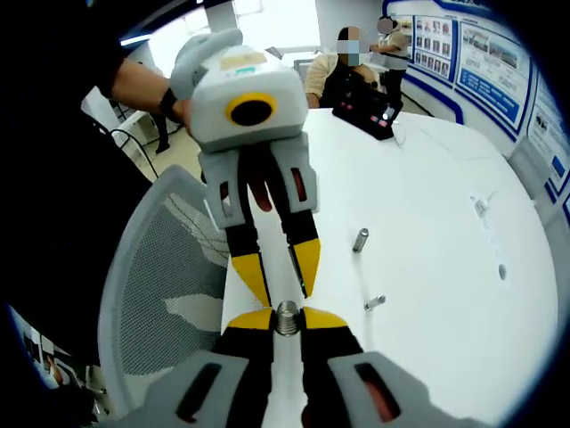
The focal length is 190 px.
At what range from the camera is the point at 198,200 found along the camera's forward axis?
313 millimetres

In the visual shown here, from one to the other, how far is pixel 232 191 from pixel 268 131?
4.9cm

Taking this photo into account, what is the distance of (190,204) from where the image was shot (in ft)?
1.00

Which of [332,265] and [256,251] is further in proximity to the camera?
[332,265]

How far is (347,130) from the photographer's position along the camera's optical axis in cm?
50.6

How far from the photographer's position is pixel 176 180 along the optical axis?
0.27 m

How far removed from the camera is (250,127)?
0.10 meters

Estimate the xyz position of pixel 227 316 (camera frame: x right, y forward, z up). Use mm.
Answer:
(-95, 256, -149)

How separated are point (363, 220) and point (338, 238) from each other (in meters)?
0.06

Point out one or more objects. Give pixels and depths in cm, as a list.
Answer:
- spring (285, 316): 10.3 cm

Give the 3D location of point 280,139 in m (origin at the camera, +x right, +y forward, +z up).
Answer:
(-0.005, 0.130, 0.060)

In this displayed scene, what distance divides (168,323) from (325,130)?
1.999 ft

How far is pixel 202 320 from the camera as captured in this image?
0.29m

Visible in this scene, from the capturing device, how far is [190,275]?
11.31 inches

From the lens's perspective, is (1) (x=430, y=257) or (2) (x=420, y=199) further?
(2) (x=420, y=199)

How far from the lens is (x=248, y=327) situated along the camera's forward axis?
7.9 centimetres

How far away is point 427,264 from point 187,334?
440 mm

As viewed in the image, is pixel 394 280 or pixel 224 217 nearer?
pixel 224 217
